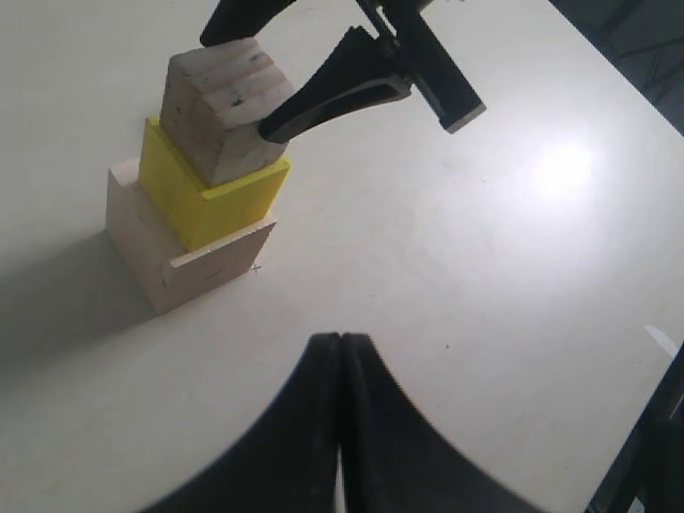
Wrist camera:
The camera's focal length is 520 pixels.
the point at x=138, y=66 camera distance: 47 cm.
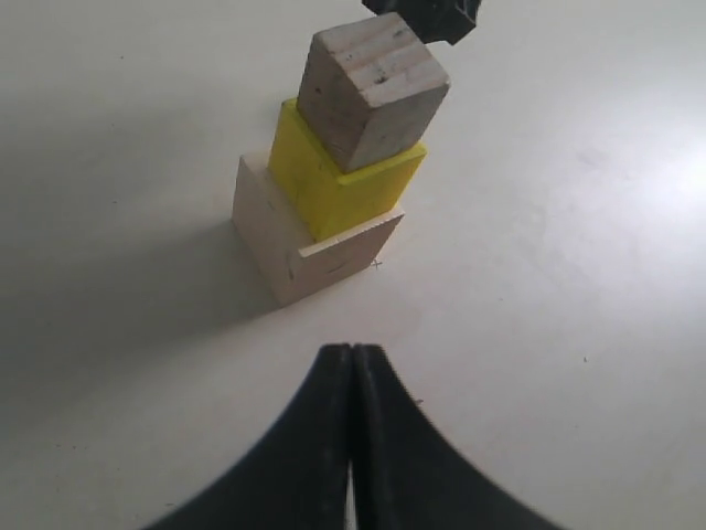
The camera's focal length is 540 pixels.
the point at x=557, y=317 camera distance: 43 cm.
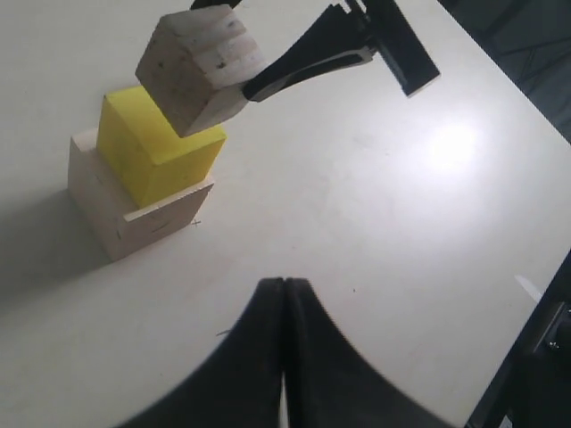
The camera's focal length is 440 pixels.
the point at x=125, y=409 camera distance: 32 cm.
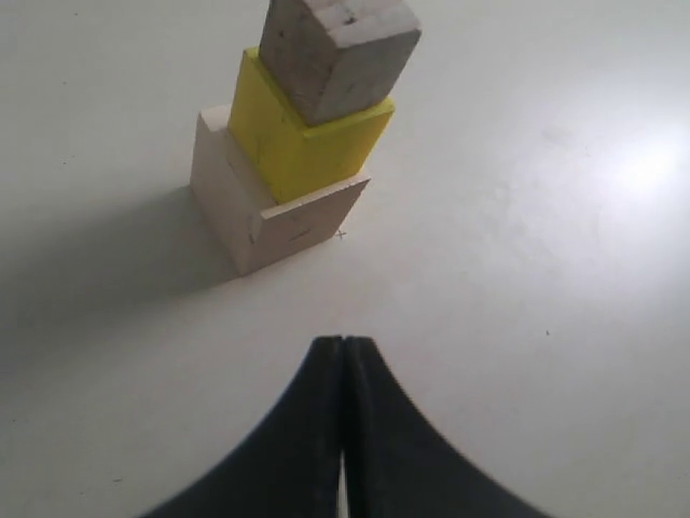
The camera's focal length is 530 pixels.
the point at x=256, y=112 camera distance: 28 cm.
